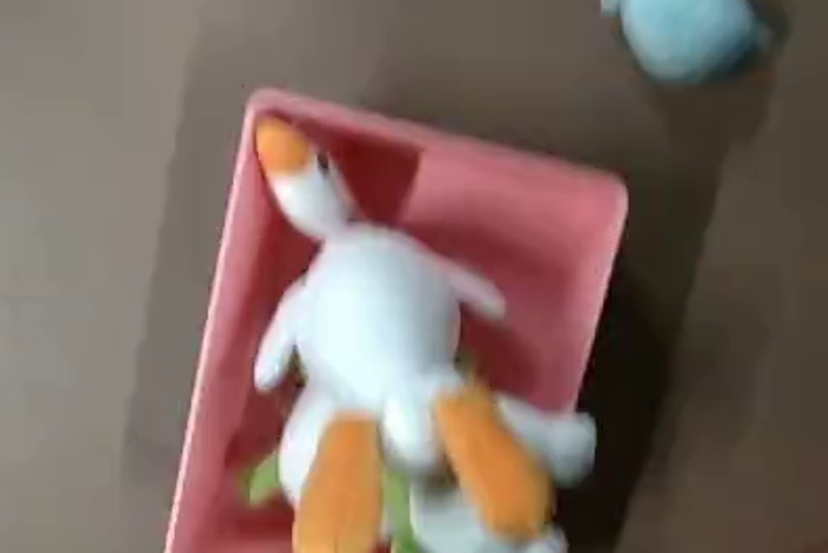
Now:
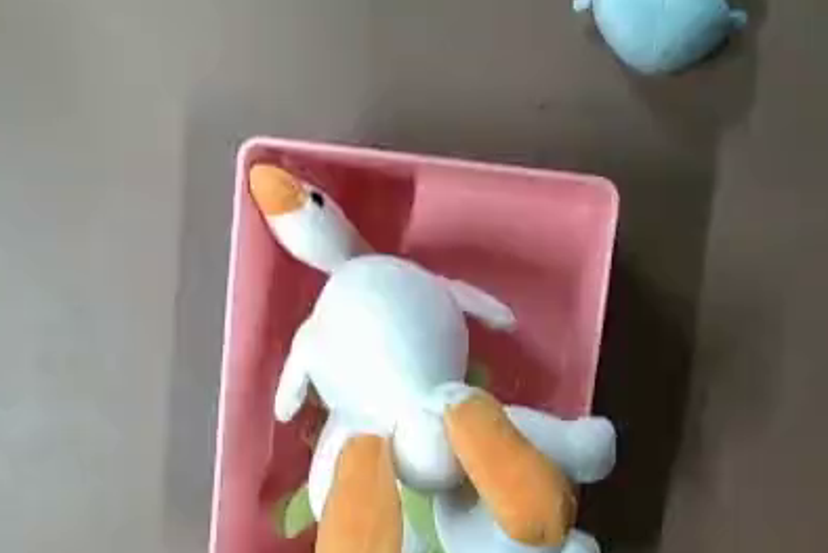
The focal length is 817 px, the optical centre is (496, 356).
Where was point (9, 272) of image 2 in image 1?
out of view
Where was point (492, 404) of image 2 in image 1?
[485, 398]
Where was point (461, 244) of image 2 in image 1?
[460, 225]
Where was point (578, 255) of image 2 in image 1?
[580, 252]
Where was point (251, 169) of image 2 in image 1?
[259, 126]
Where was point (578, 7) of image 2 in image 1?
[605, 7]
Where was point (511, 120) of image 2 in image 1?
[524, 108]
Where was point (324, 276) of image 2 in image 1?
[318, 242]
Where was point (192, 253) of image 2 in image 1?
[181, 202]
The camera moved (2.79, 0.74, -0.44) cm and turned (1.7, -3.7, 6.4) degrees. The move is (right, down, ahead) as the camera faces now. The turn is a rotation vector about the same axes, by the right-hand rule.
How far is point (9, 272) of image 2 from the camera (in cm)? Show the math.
Same point in image 1: out of view, so can't triangulate
Depth by eye ≈ 61.7 cm
